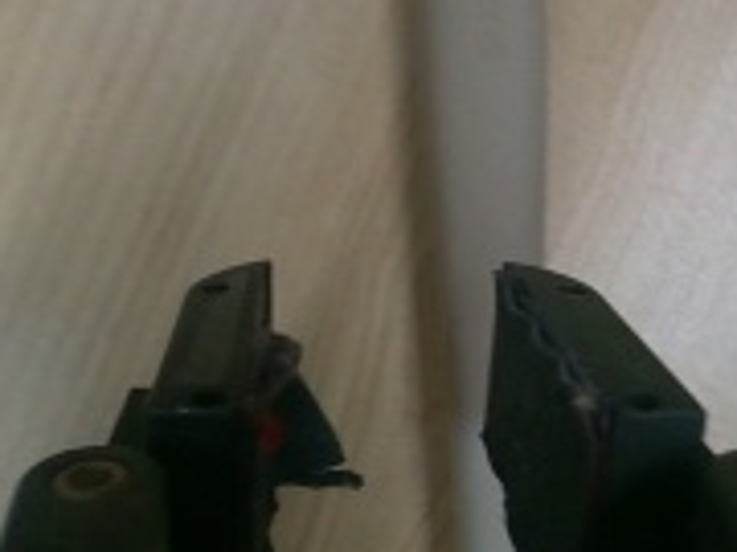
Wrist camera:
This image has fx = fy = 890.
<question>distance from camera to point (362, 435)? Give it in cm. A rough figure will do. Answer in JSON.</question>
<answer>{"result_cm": 17}</answer>
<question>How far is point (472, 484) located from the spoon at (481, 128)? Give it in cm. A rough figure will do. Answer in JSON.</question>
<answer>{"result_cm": 6}</answer>
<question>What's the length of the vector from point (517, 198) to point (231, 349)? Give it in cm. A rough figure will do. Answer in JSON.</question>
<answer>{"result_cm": 9}</answer>
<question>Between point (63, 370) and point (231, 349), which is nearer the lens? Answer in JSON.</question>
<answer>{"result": "point (231, 349)"}</answer>
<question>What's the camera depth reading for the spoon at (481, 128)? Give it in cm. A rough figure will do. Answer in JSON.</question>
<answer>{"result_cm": 16}</answer>
